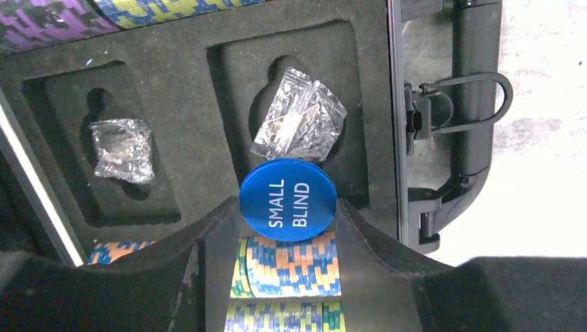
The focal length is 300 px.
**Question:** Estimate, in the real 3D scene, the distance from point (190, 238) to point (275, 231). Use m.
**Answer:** 0.069 m

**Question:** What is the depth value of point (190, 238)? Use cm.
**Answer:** 9.1 cm

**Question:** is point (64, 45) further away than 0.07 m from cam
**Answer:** yes

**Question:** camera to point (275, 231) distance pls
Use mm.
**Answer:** 155 mm

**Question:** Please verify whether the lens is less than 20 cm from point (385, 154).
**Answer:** yes

